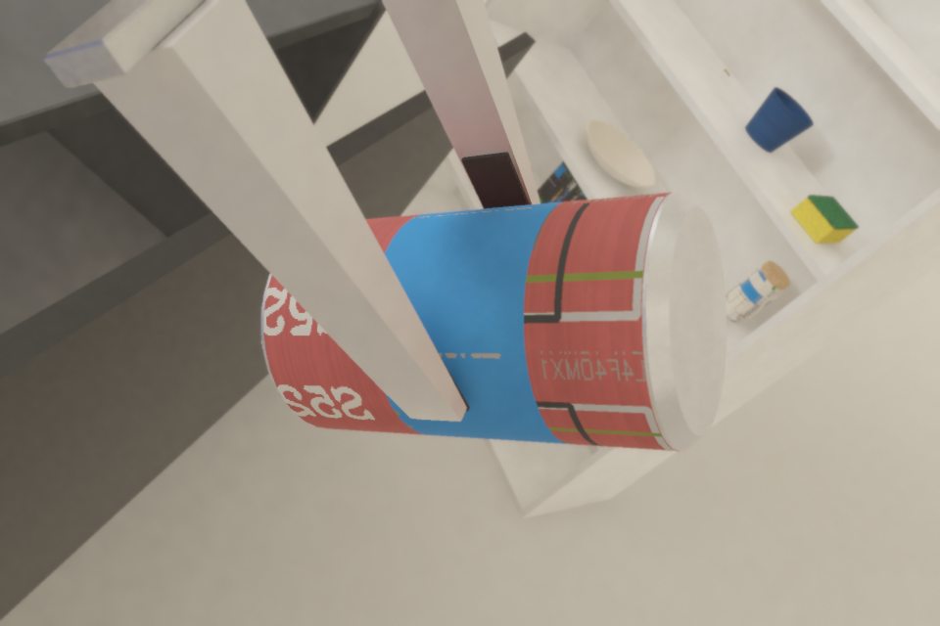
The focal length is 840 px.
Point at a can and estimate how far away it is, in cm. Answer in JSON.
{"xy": [537, 325], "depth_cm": 19.8}
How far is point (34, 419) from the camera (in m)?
0.509
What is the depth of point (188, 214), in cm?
148.7
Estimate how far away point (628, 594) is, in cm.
165.6
